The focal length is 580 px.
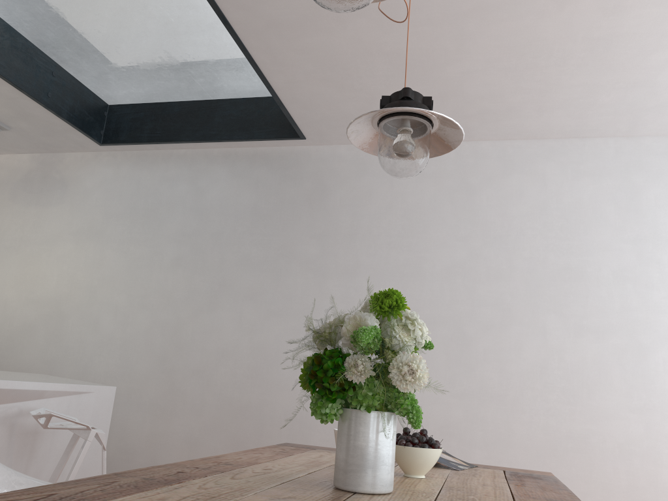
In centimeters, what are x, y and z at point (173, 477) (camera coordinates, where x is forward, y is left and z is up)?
(121, 33, -47)

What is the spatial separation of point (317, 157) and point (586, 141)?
1.63 m

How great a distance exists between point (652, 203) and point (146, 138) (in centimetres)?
320

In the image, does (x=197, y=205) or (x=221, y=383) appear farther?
(x=197, y=205)

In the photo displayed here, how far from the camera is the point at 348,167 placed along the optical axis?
3715mm

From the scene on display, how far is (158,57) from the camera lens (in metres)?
3.49

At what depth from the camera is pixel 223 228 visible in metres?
3.82

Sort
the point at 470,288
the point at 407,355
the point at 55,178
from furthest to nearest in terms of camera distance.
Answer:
the point at 55,178, the point at 470,288, the point at 407,355

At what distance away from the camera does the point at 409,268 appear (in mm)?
3446

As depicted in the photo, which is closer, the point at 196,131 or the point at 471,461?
the point at 471,461

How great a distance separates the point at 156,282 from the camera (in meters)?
3.84

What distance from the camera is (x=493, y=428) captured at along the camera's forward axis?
10.2 ft

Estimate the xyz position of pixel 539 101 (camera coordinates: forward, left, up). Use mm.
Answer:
(3032, -1079, 781)

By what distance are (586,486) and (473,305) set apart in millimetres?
1074

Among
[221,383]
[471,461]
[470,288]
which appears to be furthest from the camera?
[221,383]

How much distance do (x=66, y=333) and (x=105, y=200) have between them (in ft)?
3.14

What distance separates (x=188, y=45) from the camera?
132 inches

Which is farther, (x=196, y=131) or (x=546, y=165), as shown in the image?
(x=196, y=131)

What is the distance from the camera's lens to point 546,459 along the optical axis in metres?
3.01

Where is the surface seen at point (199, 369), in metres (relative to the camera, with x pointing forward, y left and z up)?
(3.61, 0.84, -0.74)

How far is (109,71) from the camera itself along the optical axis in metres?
3.70

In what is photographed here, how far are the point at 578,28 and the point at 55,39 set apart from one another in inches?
112

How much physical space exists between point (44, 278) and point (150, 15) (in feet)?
6.69
